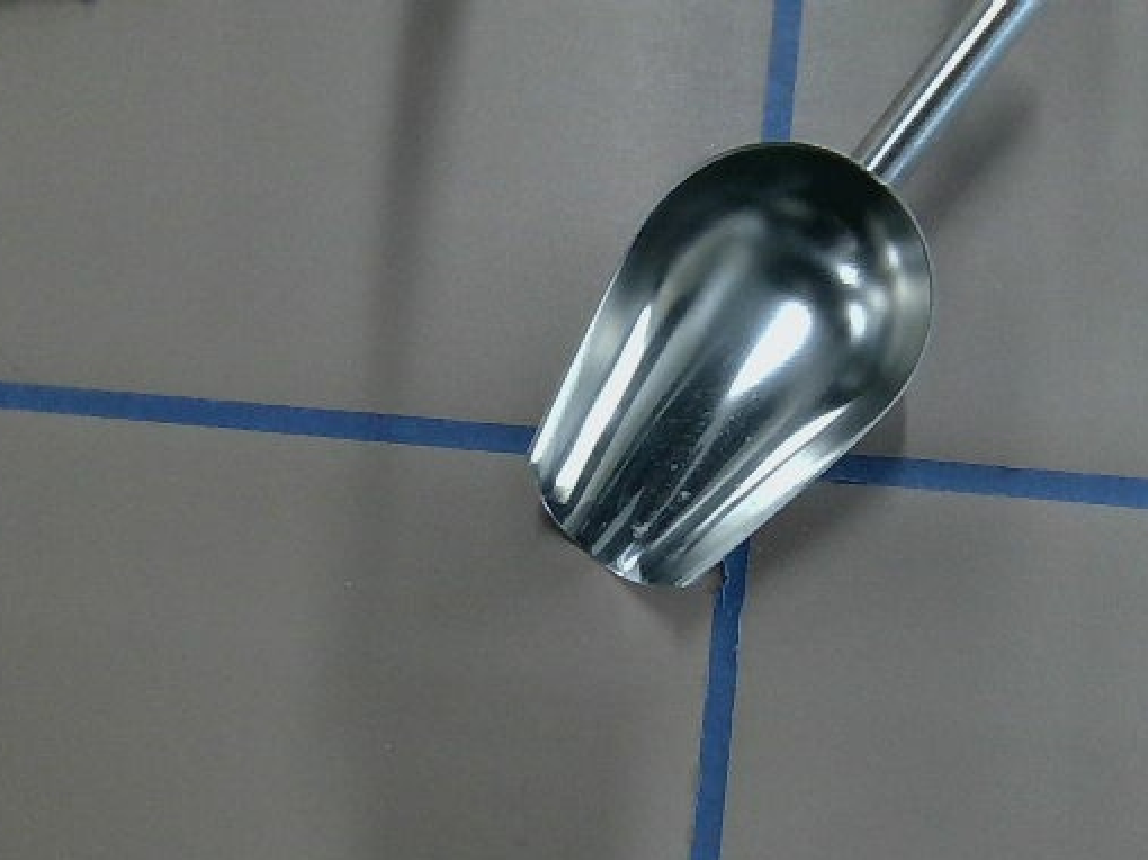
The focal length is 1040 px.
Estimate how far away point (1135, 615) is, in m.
0.342
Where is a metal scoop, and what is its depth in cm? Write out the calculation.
Pixel: (757, 332)
Opposite edges: (660, 203), (926, 336)
Size in the image = sqrt((926 - 660)^2 + (336 - 203)^2) = 297 px
Real size ≈ 9.2 cm
Distance = focal length * real size / size in the image = 1040 * 9.2 / 297 = 32.2 cm
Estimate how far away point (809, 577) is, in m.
0.353
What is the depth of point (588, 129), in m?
0.372
